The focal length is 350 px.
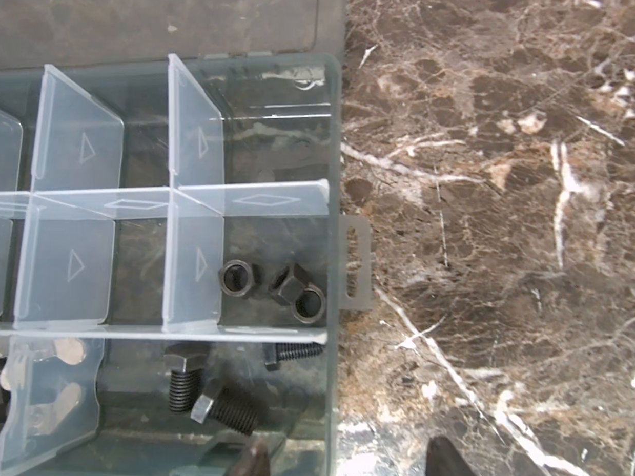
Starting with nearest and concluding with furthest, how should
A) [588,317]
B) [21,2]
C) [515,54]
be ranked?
[588,317] → [515,54] → [21,2]

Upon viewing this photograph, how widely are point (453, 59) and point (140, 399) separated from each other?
0.276 m

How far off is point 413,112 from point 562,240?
0.114m

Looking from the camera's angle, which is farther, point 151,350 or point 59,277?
point 151,350

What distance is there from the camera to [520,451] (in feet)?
0.567

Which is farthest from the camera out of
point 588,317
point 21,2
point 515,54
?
point 21,2

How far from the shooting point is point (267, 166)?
227 mm

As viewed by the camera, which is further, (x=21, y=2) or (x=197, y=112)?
(x=21, y=2)

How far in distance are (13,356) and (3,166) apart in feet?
0.444

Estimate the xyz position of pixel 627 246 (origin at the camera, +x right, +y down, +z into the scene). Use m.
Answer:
(0.176, 0.004, 0.181)

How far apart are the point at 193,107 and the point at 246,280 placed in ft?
0.306

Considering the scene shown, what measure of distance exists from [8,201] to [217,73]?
12.4 cm

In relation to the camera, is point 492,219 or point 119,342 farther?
point 119,342

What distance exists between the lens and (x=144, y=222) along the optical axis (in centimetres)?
23.5

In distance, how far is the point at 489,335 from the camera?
0.610ft

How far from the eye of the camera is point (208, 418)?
0.187 meters

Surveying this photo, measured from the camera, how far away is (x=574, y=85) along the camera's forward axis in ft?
0.662

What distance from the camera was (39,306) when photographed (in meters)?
0.182

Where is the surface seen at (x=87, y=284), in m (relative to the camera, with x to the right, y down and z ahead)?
(-0.131, 0.026, 0.211)

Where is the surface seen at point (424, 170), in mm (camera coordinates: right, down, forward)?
(66, -38, 209)

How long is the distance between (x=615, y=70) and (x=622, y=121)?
31mm

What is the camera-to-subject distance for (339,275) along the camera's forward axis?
0.160m

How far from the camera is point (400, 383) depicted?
7.49 inches
